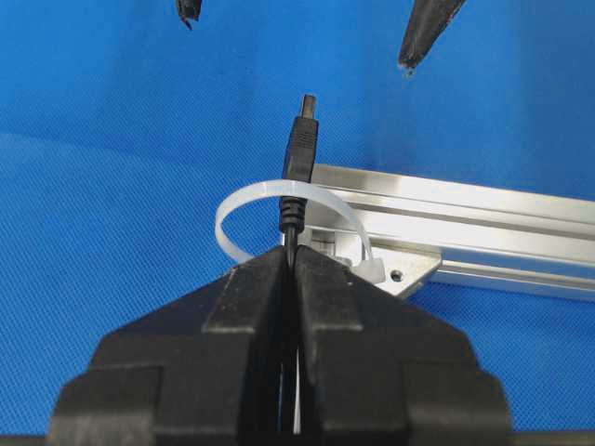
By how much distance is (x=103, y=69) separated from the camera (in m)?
0.273

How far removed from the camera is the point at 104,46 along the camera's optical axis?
28.1cm

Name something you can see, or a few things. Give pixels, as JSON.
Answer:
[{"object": "wire", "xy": [291, 231]}]

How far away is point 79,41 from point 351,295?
8.96 inches

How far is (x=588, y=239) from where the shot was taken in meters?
0.218

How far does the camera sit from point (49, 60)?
0.894ft

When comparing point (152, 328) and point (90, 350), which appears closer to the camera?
point (152, 328)

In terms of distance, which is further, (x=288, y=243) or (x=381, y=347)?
(x=288, y=243)

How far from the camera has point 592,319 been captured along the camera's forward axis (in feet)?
0.769

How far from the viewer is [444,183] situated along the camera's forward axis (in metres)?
0.223

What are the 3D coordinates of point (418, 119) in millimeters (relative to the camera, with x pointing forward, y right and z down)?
(279, 58, -52)

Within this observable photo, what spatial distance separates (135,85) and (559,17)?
0.231 metres

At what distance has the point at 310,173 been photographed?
0.151 m

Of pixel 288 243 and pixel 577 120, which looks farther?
pixel 577 120

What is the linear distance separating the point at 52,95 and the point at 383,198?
151mm

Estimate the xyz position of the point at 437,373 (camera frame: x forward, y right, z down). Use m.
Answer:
(0.080, 0.019, 0.019)

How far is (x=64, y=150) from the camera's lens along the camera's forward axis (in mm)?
247

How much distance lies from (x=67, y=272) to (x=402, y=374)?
0.556ft
